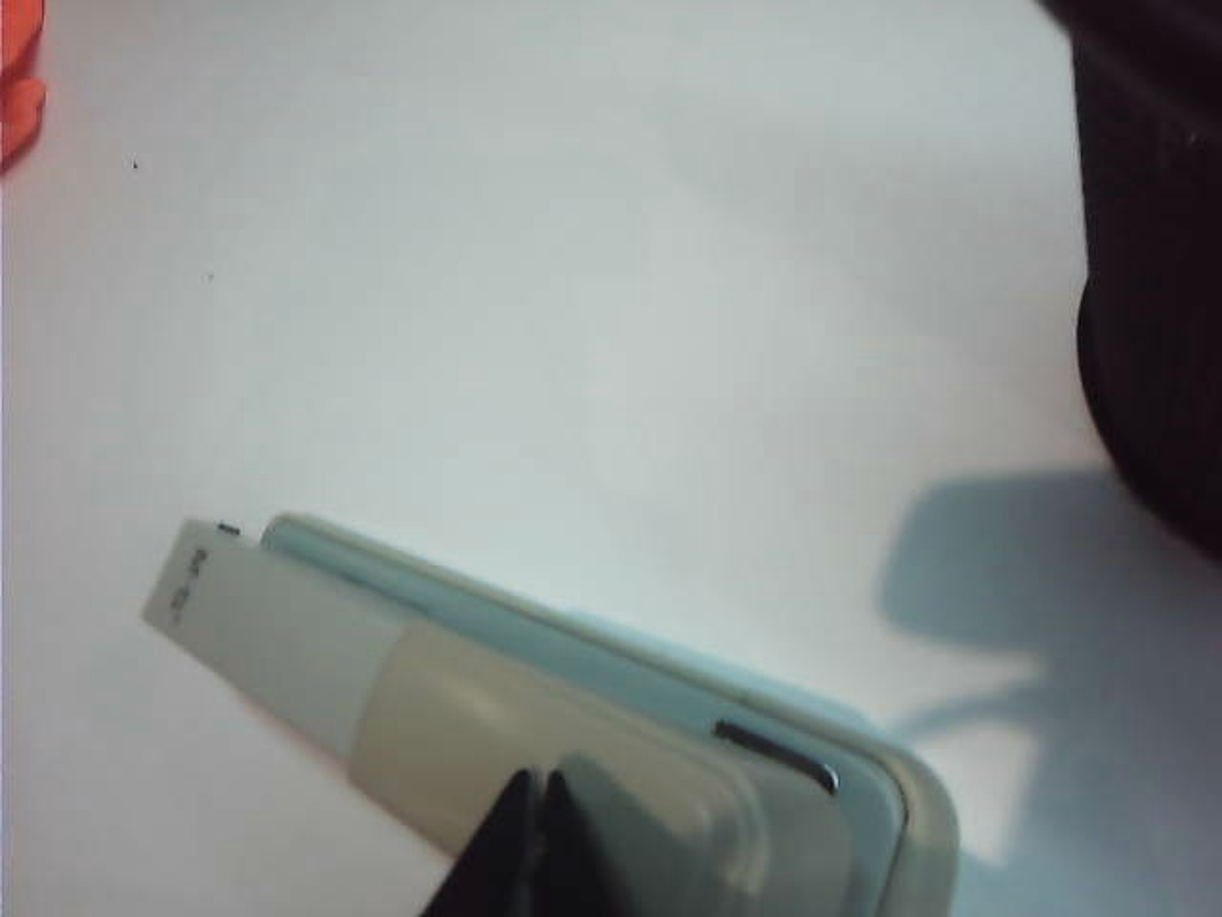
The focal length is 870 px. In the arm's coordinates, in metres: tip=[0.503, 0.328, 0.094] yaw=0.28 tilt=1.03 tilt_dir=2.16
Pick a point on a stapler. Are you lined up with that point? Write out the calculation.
Stapler: pixel (575, 726)
Spot straight below the gripper: (575, 796)
Gap right in the image ≈ -0.002 m
Gap up in the image ≈ 0.008 m
Image right, in the arm's axes = (cos(yaw), sin(yaw)) = (cos(0.28), sin(0.28)) = (0.961, 0.276)
Image up, in the arm's axes = (-sin(yaw), cos(yaw)) = (-0.276, 0.961)
Move = gap right * image right + gap up * image up = -0.002 * (0.961, 0.276) + 0.008 * (-0.276, 0.961) = (-0.004, 0.007) m
Goal = tip + move = (0.503, 0.328) + (-0.004, 0.007) = (0.499, 0.335) m
Length of the move = sqrt((-0.004)^2 + 0.007^2) = 0.008 m
Lined up (within 0.02 m)? 0.008 < 0.02, so yes
